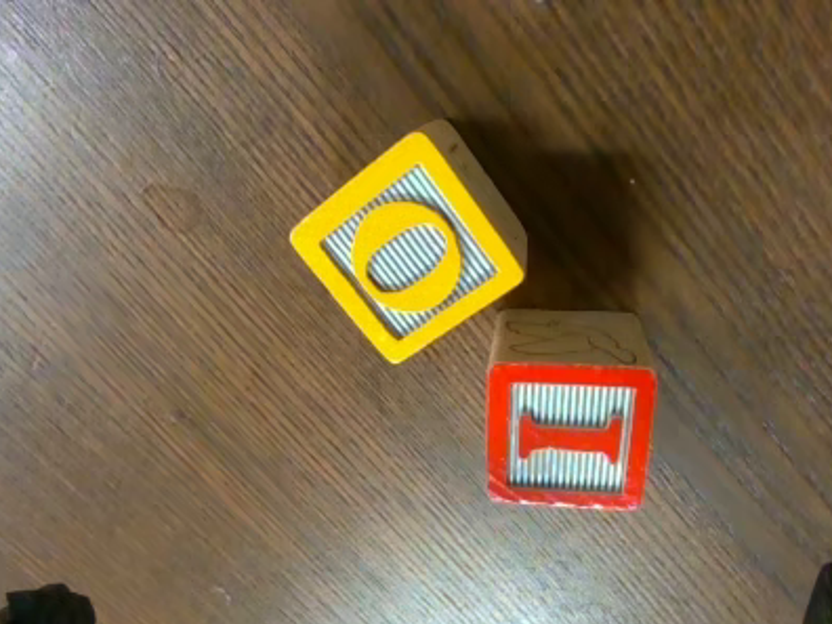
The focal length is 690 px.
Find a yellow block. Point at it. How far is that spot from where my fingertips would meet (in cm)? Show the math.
Where the fingertips would meet: pixel (419, 621), depth ≈ 9.5 cm
Yellow block: pixel (423, 190), depth ≈ 11.2 cm
Forward = object depth − fingertip depth = 11.2 − 9.5 = 1.7 cm
Right of the fingertips ≈ 0.0 cm
Down from the fingertips ≈ -6.5 cm
Total distance = √(forward² + right² + down²) = √(1.7² + 0.0² + (-6.5)²) = 6.7 cm
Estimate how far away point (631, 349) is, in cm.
12.7
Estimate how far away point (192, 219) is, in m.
0.153
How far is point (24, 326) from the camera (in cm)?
17.1
